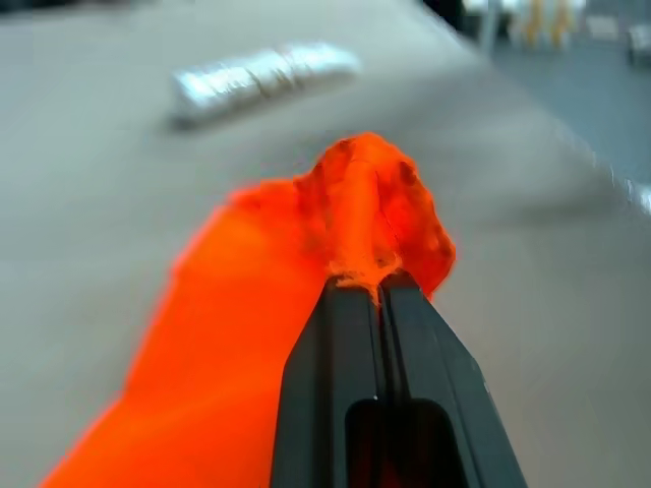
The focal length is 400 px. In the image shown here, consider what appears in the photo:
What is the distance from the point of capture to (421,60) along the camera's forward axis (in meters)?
0.368

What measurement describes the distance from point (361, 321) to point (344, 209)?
0.039 m

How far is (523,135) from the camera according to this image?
0.269 meters

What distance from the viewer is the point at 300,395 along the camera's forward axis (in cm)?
6.1

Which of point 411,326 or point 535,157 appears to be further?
point 535,157

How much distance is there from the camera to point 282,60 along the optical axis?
33.7cm

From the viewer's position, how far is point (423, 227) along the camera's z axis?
11.3cm

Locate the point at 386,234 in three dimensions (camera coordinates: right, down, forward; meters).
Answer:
(0.016, -0.003, 0.107)

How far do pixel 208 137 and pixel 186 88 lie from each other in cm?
4.4

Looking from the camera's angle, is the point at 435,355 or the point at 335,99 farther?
the point at 335,99

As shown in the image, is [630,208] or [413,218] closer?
[413,218]

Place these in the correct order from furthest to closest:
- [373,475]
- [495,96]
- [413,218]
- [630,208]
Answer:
[495,96] > [630,208] > [413,218] > [373,475]

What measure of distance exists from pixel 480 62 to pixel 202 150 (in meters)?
0.256

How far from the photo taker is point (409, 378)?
6.1 centimetres

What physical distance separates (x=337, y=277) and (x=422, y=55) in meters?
0.361

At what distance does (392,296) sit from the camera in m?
0.075

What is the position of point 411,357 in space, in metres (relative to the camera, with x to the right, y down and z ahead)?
(0.014, 0.018, 0.064)

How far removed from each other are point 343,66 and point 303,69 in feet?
0.132

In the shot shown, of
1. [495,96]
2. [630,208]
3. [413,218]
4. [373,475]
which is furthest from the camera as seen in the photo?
[495,96]

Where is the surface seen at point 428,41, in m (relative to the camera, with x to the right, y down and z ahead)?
(0.103, -0.205, 0.398)

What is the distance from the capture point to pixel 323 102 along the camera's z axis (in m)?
0.324

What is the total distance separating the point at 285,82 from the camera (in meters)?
0.338
